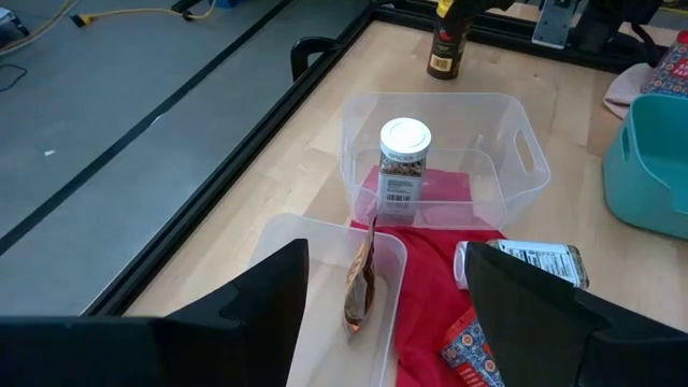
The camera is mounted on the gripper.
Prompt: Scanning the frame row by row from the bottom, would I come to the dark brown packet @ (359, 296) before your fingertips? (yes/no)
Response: Yes.

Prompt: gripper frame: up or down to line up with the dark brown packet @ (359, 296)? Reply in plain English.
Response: To aim directly at the dark brown packet @ (359, 296), the end effector must shift, in its own frame, down.

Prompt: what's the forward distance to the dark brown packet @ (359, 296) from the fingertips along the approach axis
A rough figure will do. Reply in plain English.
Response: The forward offset of the dark brown packet @ (359, 296) from the gripper's fingertips along the approach axis is 5 inches.

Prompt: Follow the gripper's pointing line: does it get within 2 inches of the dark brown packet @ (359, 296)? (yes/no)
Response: No.

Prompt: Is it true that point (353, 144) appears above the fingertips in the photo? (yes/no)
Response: Yes.

